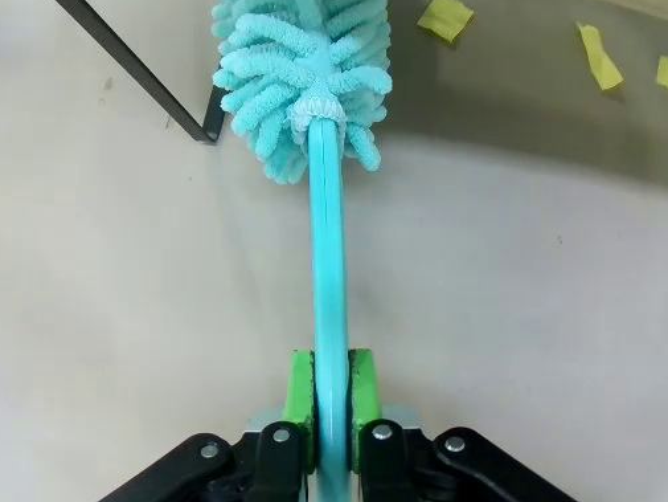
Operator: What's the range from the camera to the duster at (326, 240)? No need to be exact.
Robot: Seen from the camera, the duster at (326, 240) lies at a depth of 0.13 metres.
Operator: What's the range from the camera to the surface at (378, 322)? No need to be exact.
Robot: Seen from the camera, the surface at (378, 322) lies at a depth of 0.24 metres.
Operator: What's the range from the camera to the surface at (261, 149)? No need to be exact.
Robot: Seen from the camera, the surface at (261, 149) lies at a depth of 0.15 metres.
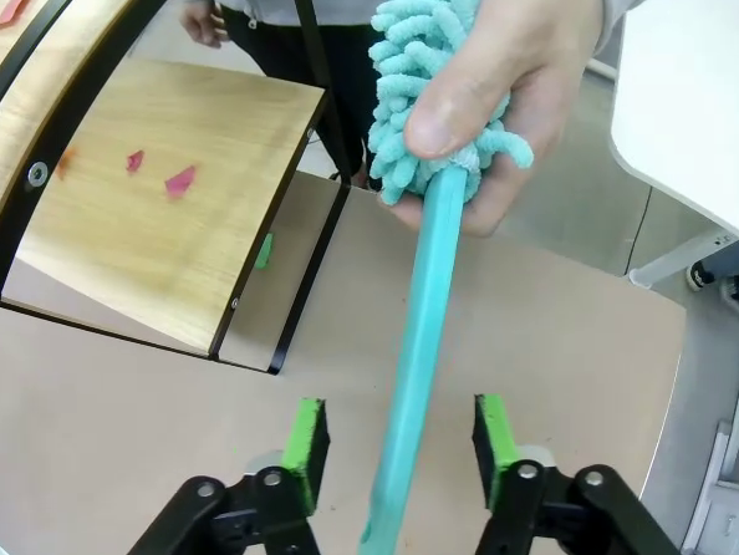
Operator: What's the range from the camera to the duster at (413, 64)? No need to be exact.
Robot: Seen from the camera, the duster at (413, 64) lies at a depth of 0.16 metres.
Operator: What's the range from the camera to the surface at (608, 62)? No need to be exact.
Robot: Seen from the camera, the surface at (608, 62) lies at a depth of 1.50 metres.
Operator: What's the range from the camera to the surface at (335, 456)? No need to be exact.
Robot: Seen from the camera, the surface at (335, 456) lies at a depth of 0.40 metres.
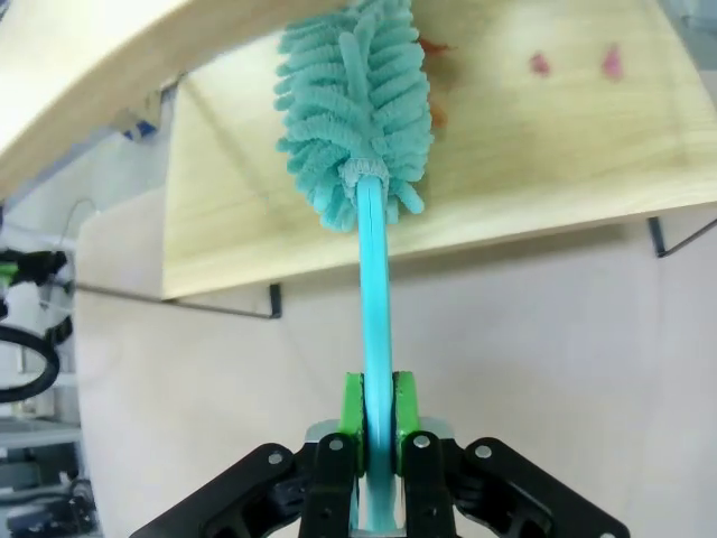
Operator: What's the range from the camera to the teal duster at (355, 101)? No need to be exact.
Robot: Seen from the camera, the teal duster at (355, 101) lies at a depth of 0.15 metres.
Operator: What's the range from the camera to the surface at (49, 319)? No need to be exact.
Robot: Seen from the camera, the surface at (49, 319) lies at a depth of 1.90 metres.
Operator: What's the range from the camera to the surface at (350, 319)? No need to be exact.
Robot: Seen from the camera, the surface at (350, 319) lies at a depth of 0.40 metres.
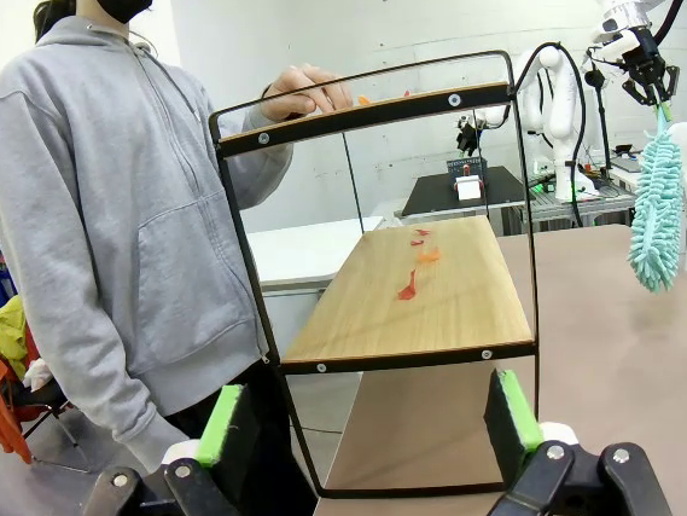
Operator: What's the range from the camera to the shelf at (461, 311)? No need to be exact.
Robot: Seen from the camera, the shelf at (461, 311) lies at a depth of 0.37 metres.
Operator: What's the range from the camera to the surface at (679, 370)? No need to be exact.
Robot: Seen from the camera, the surface at (679, 370) lies at a depth of 0.42 metres.
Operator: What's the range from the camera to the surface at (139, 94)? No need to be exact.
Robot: Seen from the camera, the surface at (139, 94) lies at a depth of 0.50 metres.
